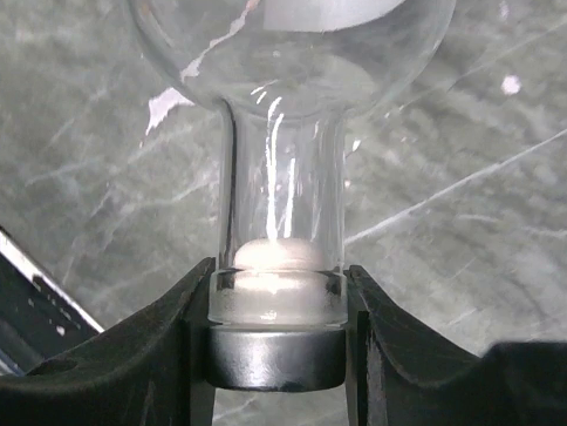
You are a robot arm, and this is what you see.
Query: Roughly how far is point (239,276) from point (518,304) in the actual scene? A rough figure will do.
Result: 15 centimeters.
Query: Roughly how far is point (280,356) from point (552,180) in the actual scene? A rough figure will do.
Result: 15 centimeters.
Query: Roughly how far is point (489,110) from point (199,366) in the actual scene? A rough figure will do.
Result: 16 centimeters.
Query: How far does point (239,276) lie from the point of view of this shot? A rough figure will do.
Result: 12 centimeters.
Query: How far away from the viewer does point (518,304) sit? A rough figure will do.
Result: 22 centimeters.
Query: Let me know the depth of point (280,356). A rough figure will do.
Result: 11 centimeters.
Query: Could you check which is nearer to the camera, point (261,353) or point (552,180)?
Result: Point (261,353).
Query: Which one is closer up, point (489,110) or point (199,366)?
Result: Point (199,366).
